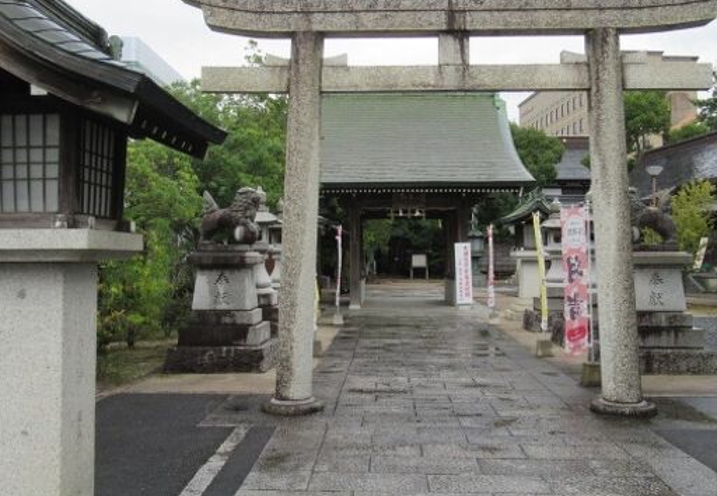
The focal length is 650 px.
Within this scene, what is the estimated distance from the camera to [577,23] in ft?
23.9

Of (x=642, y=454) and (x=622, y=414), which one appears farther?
(x=622, y=414)

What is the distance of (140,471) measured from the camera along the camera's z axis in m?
5.63

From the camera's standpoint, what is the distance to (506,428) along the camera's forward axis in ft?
22.8

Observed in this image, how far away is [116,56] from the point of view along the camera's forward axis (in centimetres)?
469

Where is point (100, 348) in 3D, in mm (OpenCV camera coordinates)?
(-3876, 1501, 9845)

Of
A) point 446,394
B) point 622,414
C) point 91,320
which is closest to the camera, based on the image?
point 91,320

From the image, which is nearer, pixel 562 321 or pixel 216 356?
pixel 216 356

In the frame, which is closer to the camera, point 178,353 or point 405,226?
point 178,353

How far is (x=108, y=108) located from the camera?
136 inches

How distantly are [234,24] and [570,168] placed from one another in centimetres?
3970

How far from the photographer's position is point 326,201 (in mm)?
30047

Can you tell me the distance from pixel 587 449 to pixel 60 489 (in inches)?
181

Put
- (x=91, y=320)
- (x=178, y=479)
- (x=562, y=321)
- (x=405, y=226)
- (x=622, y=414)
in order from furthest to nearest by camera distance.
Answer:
(x=405, y=226), (x=562, y=321), (x=622, y=414), (x=178, y=479), (x=91, y=320)

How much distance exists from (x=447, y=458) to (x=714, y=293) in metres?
24.7

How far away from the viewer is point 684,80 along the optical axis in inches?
286

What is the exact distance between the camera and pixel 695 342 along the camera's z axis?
10.1m

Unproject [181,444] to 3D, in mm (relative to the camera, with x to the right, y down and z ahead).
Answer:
(-1724, 1915, 6387)

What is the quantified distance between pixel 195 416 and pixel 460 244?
12097 mm

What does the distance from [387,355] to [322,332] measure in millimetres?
3904

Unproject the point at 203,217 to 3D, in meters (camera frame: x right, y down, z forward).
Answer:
(-2.60, -0.51, 11.01)

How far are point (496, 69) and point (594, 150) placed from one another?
1.44m

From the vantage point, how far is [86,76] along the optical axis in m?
3.35
